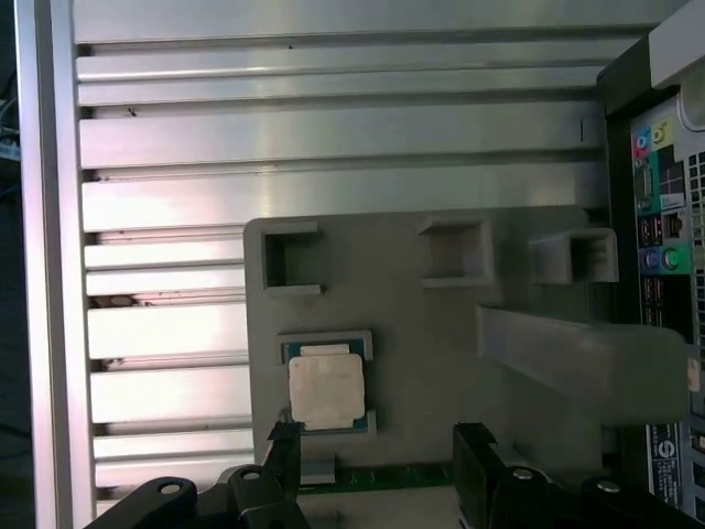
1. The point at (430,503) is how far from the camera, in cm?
Close to 26.8 centimetres.
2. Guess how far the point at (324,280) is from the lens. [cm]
Around 26.7 centimetres.
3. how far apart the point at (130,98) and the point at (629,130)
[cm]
Approximately 30.9 centimetres.
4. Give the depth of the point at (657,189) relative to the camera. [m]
Approximately 0.242 metres.
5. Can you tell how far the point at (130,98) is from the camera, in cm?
Somewhere near 27.2 centimetres.
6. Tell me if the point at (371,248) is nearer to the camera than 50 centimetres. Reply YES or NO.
YES
